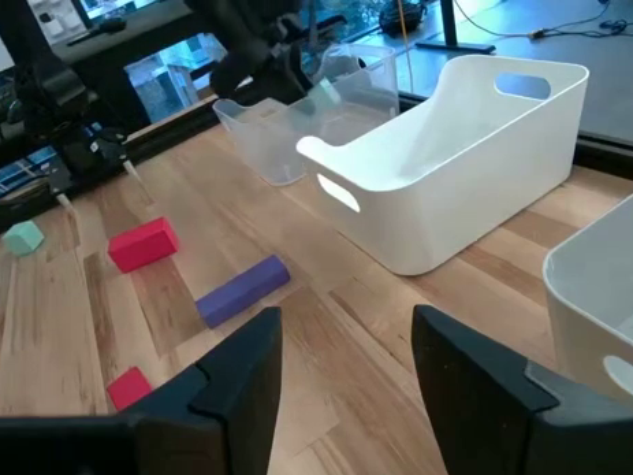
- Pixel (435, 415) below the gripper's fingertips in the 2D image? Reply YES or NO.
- YES.
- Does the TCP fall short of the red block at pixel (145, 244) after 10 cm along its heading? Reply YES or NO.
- YES.
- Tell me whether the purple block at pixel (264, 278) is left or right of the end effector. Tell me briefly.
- That's left.
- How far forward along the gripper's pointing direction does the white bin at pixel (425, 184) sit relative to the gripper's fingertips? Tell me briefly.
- Something like 17 cm.
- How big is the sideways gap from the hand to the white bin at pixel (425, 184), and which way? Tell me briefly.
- 6 cm right, approximately.
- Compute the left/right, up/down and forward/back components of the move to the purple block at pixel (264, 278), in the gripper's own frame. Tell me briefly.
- Shift 5 cm left, 9 cm down and 23 cm forward.
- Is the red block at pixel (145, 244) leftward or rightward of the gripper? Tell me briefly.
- Left, no doubt.
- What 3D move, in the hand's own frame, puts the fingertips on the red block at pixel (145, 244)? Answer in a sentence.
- It's 18 cm left, 10 cm down and 32 cm forward in the gripper's frame.
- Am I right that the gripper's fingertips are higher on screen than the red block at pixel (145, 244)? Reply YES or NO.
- NO.
